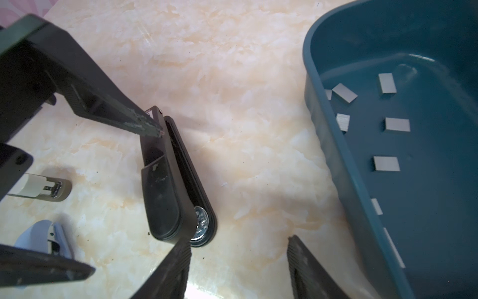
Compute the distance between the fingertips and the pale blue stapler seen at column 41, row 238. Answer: I estimate 22.0cm.
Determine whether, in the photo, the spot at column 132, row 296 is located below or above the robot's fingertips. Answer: The spot at column 132, row 296 appears below the robot's fingertips in the photo.
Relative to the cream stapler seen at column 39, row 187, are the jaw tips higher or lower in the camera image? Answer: The jaw tips are lower in the camera image.
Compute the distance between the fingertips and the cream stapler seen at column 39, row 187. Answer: I estimate 24.4cm.
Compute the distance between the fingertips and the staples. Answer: I estimate 15.1cm.
